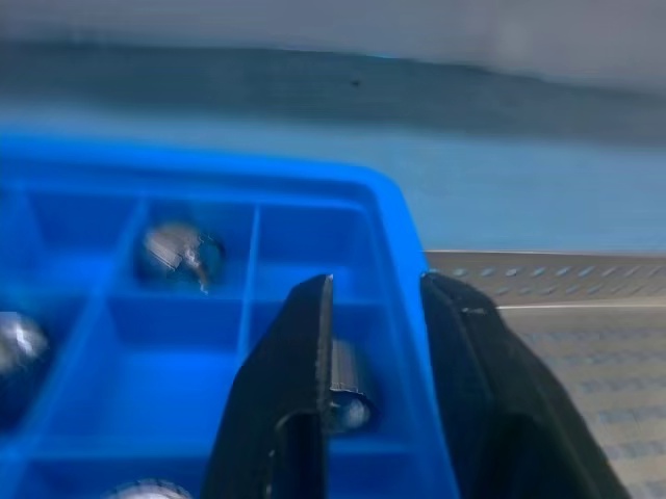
**Question:** What would you say the width of the faceted silver roller at <177, 252> is?
**Answer:** 0.035 metres.

**Question:** What's the distance from my viewpoint to the perforated steel tray at <588, 312>?
a. 0.245 metres b. 0.526 metres
**Answer:** a

**Question:** Please estimate how far the blue tray at <107, 326> lies from the perforated steel tray at <588, 312>.
a. 0.138 metres b. 0.476 metres c. 0.256 metres
**Answer:** c

